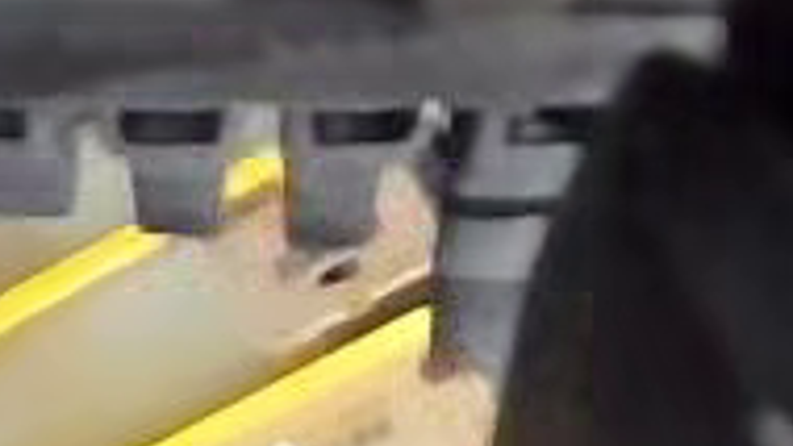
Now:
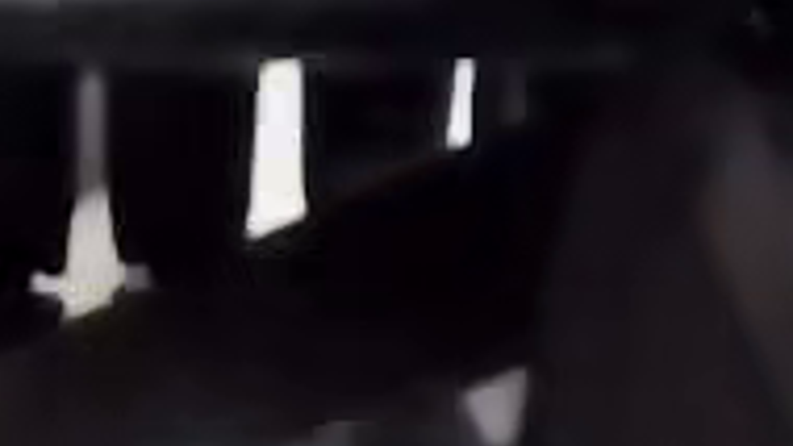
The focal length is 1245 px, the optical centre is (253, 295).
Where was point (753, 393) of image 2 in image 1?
on the gripper
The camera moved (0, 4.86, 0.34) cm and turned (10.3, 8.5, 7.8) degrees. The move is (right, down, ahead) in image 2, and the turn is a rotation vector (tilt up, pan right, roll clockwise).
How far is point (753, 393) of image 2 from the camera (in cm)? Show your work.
In image 1: it moves with the camera, so can't triangulate
Depth ≈ 5.8 cm
